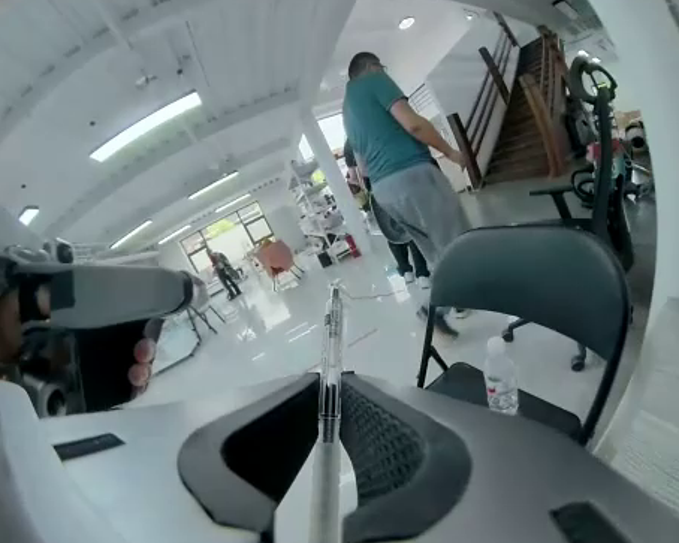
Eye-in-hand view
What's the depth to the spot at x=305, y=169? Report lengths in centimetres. 365.0 centimetres
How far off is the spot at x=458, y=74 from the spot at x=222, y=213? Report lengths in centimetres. 543.8 centimetres
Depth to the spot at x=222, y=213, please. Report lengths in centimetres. 445.3 centimetres
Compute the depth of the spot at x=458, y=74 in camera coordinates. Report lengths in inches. 114.4 inches
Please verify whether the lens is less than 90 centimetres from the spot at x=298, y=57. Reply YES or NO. NO
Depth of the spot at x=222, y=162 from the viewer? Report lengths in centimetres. 371.3 centimetres
